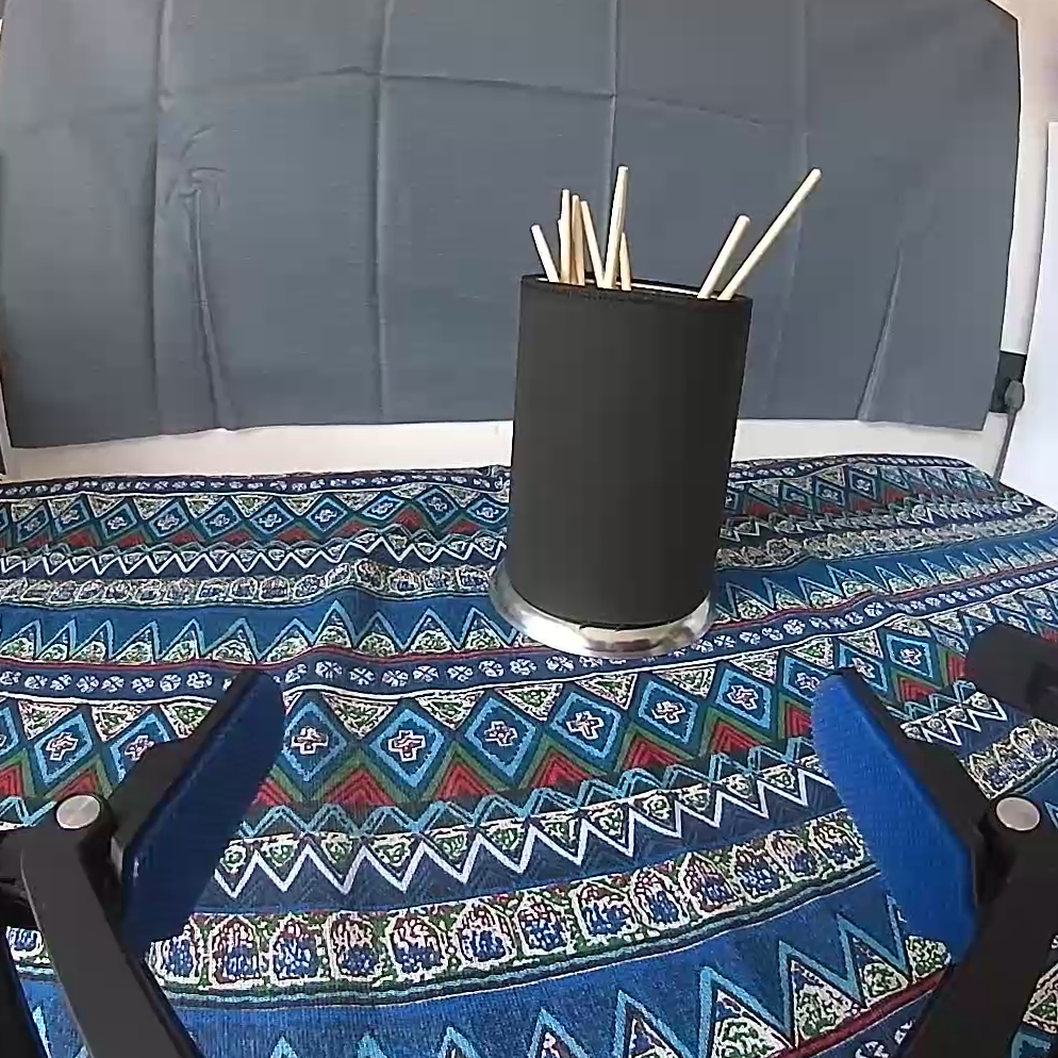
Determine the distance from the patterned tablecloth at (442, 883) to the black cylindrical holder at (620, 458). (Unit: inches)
Somewhere around 7.0 in.

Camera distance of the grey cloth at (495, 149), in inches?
It's 19.9 in away.

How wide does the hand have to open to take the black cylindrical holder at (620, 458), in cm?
I'd estimate 9.9 cm.

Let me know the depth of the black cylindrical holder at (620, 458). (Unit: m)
It's roughly 0.272 m from the lens.

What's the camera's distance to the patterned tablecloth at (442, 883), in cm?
That's 17.6 cm.

